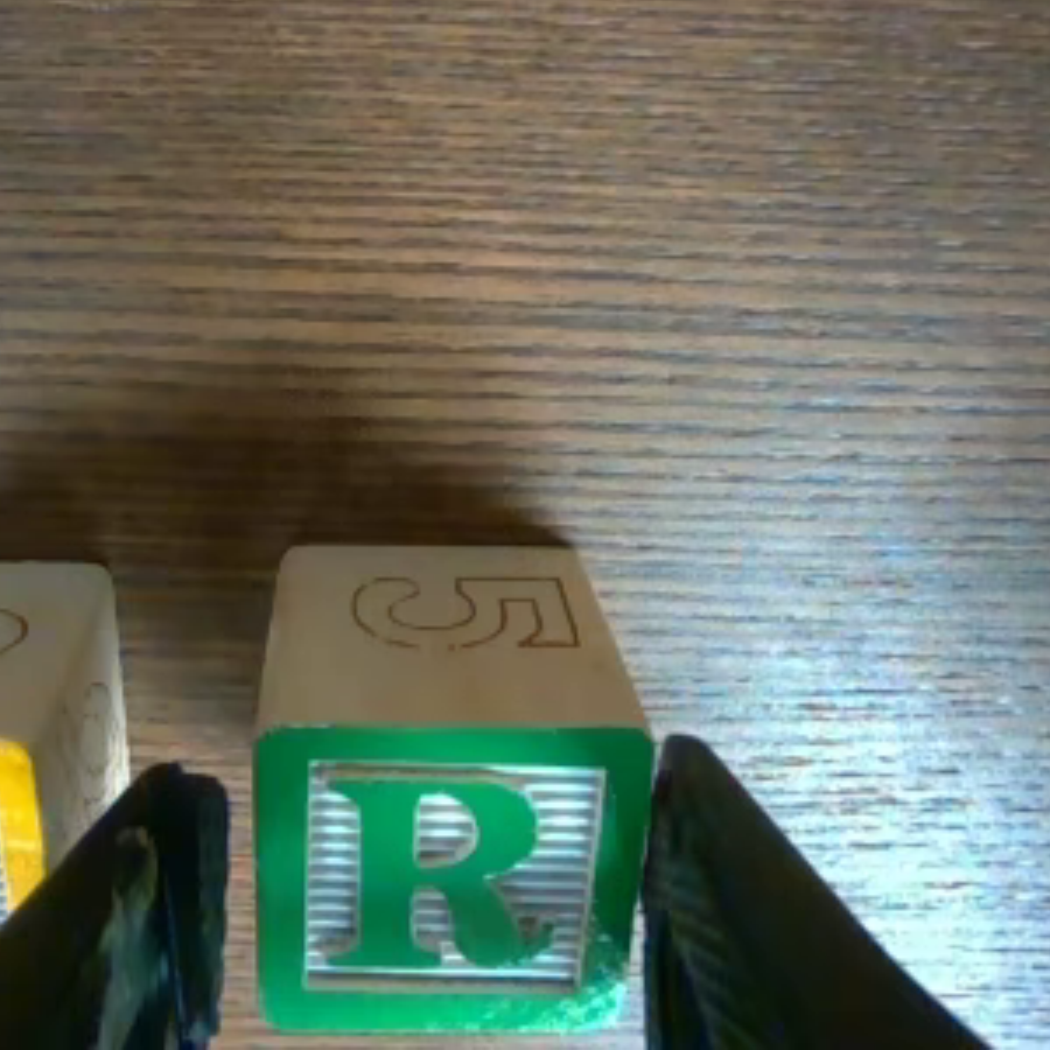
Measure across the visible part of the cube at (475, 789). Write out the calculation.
True span ≈ 2.9 cm
Endpoints: (257, 789), (649, 789)
Apparent span = 649 − 257 = 392 px
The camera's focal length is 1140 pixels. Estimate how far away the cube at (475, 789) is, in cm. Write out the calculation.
Distance from the camera = focal length × true span ÷ apparent span = 1140 × 2.9 ÷ 392 = 8.4 cm
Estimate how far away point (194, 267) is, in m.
0.105
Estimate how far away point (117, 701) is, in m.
0.114
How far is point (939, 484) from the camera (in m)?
0.113
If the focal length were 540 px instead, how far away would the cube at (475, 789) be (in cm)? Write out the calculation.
Distance from the camera = focal length × true span ÷ apparent span = 540 × 2.9 ÷ 392 = 4.0 cm
